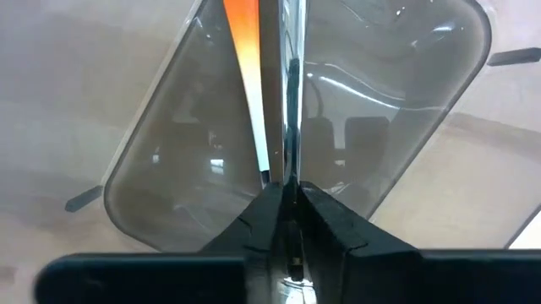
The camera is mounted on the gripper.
more remote of the surface at (150,289) and the surface at (168,113) = The surface at (168,113).
camera range to the surface at (228,73) = 13 cm.
camera range to the surface at (493,131) = 13 cm.
